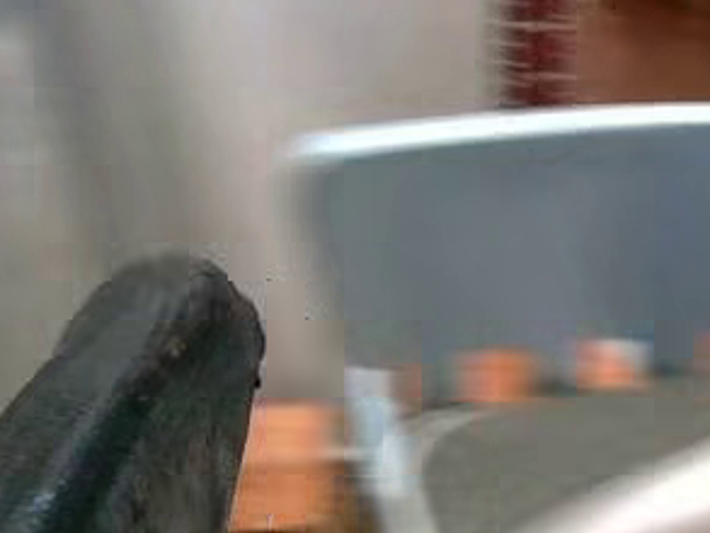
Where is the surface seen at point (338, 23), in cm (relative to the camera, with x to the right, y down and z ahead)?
(-1.3, -22.6, 92.6)

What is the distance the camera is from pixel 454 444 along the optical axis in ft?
2.282

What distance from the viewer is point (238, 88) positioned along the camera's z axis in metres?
0.955

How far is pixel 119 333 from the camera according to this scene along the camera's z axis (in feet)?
0.276

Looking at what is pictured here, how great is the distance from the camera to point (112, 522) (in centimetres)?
6.9

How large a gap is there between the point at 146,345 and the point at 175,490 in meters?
0.012

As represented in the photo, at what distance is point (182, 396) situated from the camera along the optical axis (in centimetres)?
8.3

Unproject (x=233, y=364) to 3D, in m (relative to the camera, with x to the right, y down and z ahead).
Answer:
(-0.011, 0.010, 0.097)

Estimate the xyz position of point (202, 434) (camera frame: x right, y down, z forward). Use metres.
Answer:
(-0.013, 0.014, 0.086)

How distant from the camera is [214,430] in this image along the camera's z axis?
3.52 inches

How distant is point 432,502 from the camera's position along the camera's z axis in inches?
25.66

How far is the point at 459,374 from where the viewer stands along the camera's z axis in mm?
723

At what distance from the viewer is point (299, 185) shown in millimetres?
601
